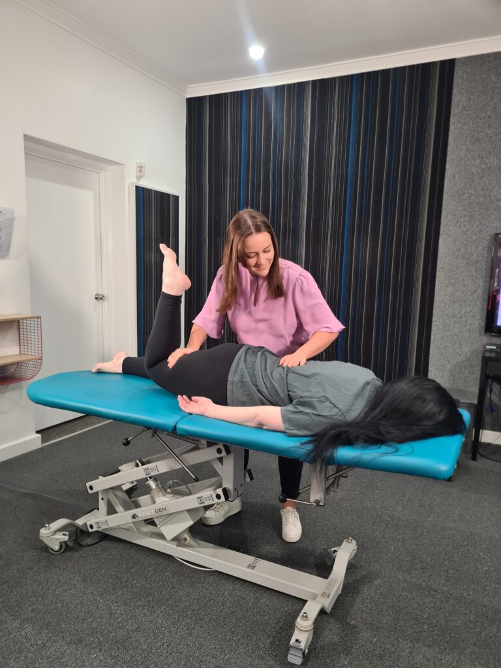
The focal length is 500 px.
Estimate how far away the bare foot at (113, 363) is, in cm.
242.8
